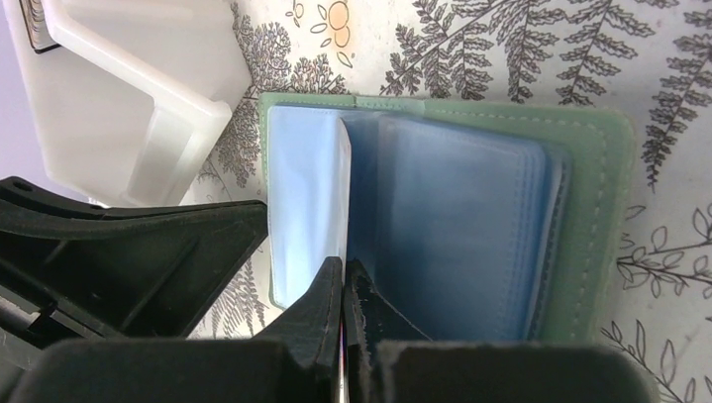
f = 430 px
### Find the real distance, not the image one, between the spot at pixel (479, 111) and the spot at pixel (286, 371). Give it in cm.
9.6 centimetres

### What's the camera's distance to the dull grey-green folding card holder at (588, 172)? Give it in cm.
9.8 centimetres.

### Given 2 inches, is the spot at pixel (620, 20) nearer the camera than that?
no

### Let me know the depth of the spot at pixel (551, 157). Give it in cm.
Around 10.2 centimetres.

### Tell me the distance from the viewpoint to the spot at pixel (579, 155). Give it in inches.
Estimated at 3.9 inches.

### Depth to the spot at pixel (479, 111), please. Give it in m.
I'd estimate 0.116 metres.

